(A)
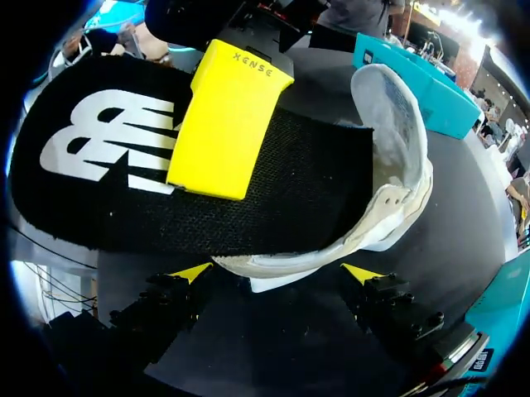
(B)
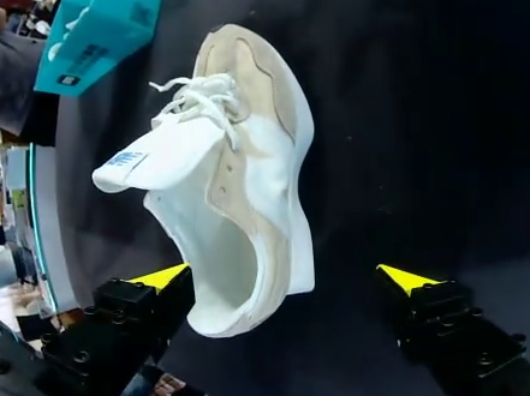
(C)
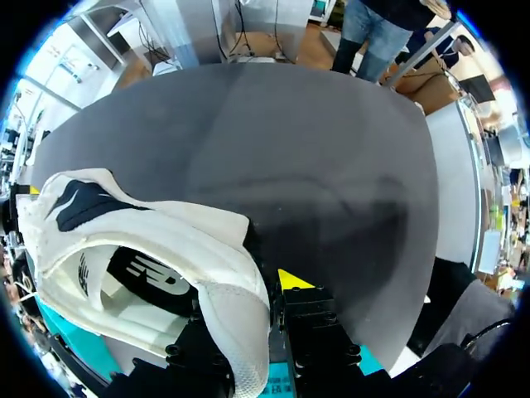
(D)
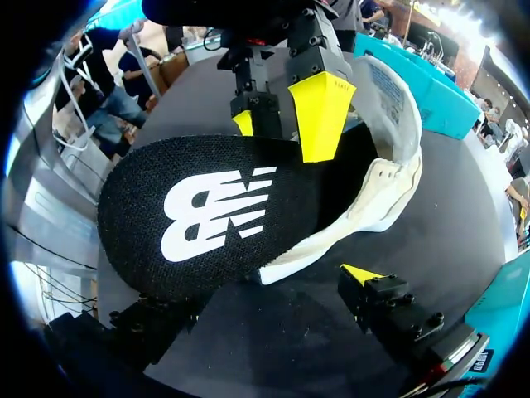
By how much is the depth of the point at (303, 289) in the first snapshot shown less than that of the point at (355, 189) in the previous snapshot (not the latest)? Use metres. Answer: 0.115 m.
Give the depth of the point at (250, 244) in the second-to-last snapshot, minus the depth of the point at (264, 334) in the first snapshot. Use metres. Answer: 0.123 m.
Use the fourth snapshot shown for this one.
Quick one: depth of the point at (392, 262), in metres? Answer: 0.173 m.
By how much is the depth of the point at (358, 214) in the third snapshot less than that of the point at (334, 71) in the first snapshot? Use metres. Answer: 0.114 m.
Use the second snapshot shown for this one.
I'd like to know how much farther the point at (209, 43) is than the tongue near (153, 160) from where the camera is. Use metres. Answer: 0.077 m.
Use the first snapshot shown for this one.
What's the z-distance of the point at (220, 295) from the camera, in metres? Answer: 0.167 m.
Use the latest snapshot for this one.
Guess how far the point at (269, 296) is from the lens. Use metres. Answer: 0.167 m.
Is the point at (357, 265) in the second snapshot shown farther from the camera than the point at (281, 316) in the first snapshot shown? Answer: Yes.
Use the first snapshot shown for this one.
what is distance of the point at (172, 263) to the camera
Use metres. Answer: 0.183 m.
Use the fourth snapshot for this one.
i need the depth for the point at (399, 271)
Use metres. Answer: 0.167 m.
